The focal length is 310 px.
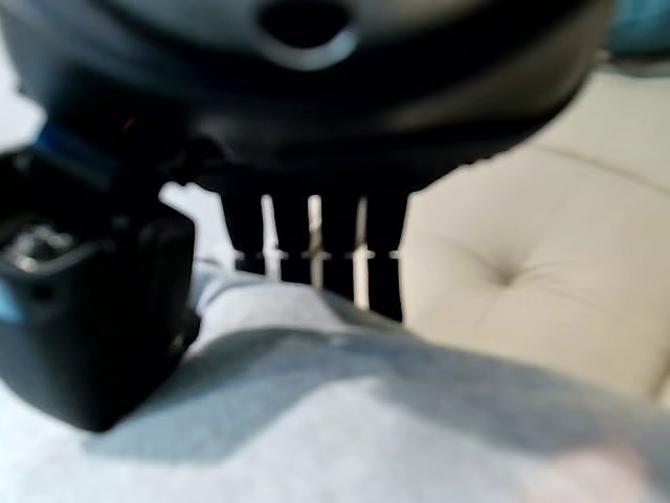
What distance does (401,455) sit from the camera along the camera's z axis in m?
0.075

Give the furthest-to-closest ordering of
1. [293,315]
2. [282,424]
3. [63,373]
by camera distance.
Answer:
[293,315] → [282,424] → [63,373]

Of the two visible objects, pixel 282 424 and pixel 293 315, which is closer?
pixel 282 424

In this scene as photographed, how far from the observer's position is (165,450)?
0.080 m

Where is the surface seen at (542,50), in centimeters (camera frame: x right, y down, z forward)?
(3.1, -3.2, 4.7)

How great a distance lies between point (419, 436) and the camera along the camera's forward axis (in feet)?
0.252

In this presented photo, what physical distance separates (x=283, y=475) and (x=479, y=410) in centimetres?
5.2

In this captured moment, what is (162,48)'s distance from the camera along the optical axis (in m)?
0.042

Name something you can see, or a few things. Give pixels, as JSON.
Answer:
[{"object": "cloth", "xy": [345, 419]}]

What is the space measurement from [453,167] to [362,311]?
0.196 feet

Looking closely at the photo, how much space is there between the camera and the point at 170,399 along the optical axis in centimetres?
8.3

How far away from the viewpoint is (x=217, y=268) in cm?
12.6

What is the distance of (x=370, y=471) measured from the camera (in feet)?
0.245

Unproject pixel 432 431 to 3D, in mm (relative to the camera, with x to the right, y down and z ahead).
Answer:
(24, 41, 77)

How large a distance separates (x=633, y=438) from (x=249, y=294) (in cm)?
11.2

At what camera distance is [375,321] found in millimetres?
112

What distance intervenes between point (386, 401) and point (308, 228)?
0.200 ft

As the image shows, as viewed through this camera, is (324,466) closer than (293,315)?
Yes
